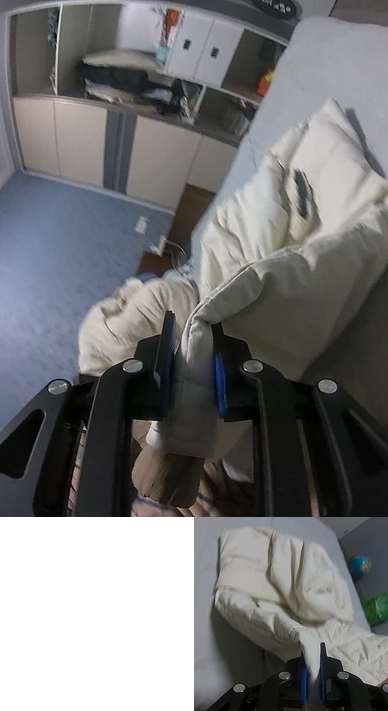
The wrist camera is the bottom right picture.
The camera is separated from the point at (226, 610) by 22.2cm.
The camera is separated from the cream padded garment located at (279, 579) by 33.6cm.
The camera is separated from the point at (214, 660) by 23.2cm.
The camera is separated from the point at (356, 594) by 81.5cm.
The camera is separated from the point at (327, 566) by 40.1cm.
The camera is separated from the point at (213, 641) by 24.8cm.
